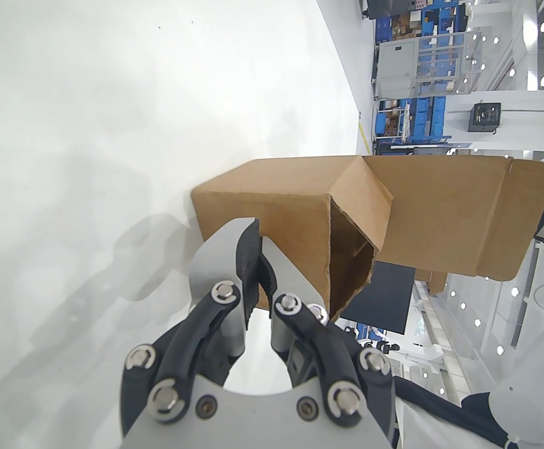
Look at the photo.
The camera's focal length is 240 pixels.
camera depth of the surface at (395, 124) (centimetres):
622.8
estimated 3D distance, the carton at (294, 209) to the surface at (459, 14) (centimetres):
755.6
depth reading for the carton at (294, 209) (centimetres):
11.5
camera-nearest of the surface at (459, 14) and the surface at (212, 20):
surface at (212, 20)
viewer distance to the surface at (432, 66) (centimetres):
491.1
the surface at (20, 261) distance from viewpoint (centimetres):
7.0
